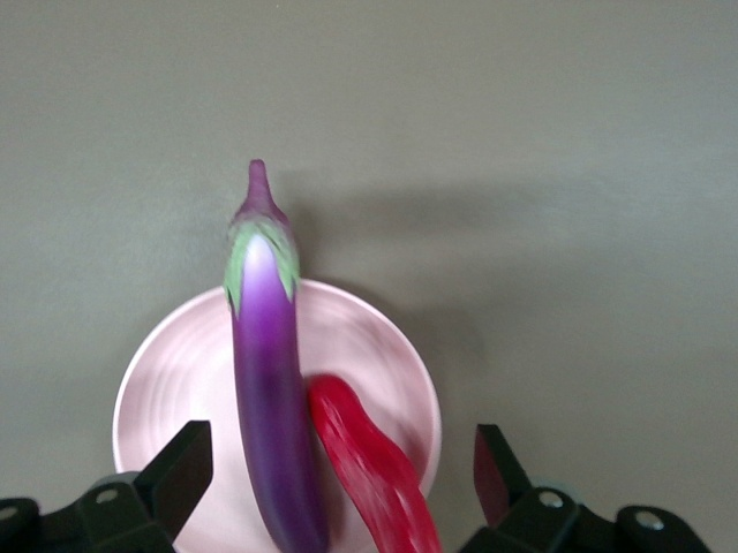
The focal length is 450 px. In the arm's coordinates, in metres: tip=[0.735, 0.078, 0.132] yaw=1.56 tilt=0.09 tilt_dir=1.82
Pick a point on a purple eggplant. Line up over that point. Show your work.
Purple eggplant: at (262, 271)
Where the gripper would land: (340, 362)
Gap right in the picture ~ -0.038 m
Gap up in the picture ~ 0.065 m
Picture right, in the arm's axes = (cos(yaw), sin(yaw)) = (cos(1.56), sin(1.56)) = (0.011, 1.000)
Picture up, in the arm's axes = (-sin(yaw), cos(yaw)) = (-1.000, 0.011)
Move = gap right * picture right + gap up * picture up = -0.038 * (0.011, 1.000) + 0.065 * (-1.000, 0.011) = (-0.065, -0.037) m
Target = tip + move = (0.735, 0.078) + (-0.065, -0.037) = (0.670, 0.041) m
Distance to move = sqrt((-0.065)**2 + (-0.037)**2) = 0.075 m
Already lined up (within 0.02 m)? 0.075 >= 0.02, so no
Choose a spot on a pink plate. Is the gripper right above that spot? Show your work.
Pink plate: at (178, 380)
Where the gripper would land: (340, 362)
Gap right in the picture ~ -0.105 m
Gap up in the picture ~ -0.008 m
Picture right, in the arm's axes = (cos(yaw), sin(yaw)) = (cos(1.56), sin(1.56)) = (0.011, 1.000)
Picture up, in the arm's axes = (-sin(yaw), cos(yaw)) = (-1.000, 0.011)
Move = gap right * picture right + gap up * picture up = -0.105 * (0.011, 1.000) + (-0.008) * (-1.000, 0.011) = (0.007, -0.105) m
Target = tip + move = (0.735, 0.078) + (0.007, -0.105) = (0.742, -0.027) m
Distance to move = sqrt(0.007**2 + (-0.105)**2) = 0.105 m
Lined up (within 0.02 m)? 0.105 >= 0.02, so no
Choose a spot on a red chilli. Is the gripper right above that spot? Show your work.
Red chilli: at (377, 475)
Where the gripper would land: (340, 362)
Gap right in the picture ~ 0.019 m
Gap up in the picture ~ -0.053 m
Picture right, in the arm's axes = (cos(yaw), sin(yaw)) = (cos(1.56), sin(1.56)) = (0.011, 1.000)
Picture up, in the arm's axes = (-sin(yaw), cos(yaw)) = (-1.000, 0.011)
Move = gap right * picture right + gap up * picture up = 0.019 * (0.011, 1.000) + (-0.053) * (-1.000, 0.011) = (0.053, 0.018) m
Target = tip + move = (0.735, 0.078) + (0.053, 0.018) = (0.788, 0.096) m
Distance to move = sqrt(0.053**2 + 0.018**2) = 0.056 m
Lined up (within 0.02 m)? 0.056 >= 0.02, so no
